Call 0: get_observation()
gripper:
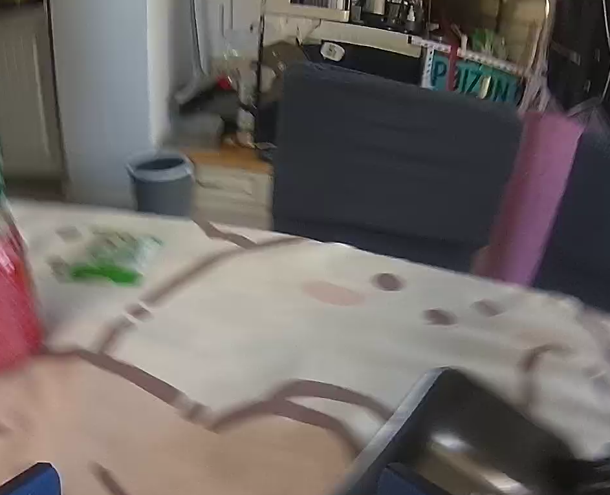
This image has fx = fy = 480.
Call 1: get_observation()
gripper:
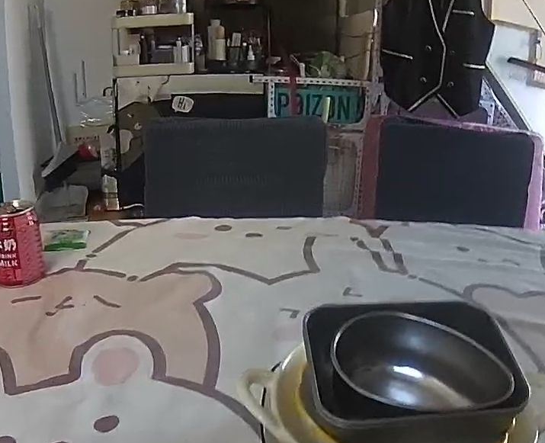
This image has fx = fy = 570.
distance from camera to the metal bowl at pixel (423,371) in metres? 0.36
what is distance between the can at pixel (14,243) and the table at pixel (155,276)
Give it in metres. 0.17
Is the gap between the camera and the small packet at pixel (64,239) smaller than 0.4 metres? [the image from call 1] no
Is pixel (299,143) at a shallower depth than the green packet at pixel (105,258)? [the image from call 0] no
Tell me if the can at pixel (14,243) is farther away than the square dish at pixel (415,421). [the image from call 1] yes
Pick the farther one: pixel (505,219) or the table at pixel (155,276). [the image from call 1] pixel (505,219)
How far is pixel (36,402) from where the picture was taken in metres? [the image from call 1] 0.43
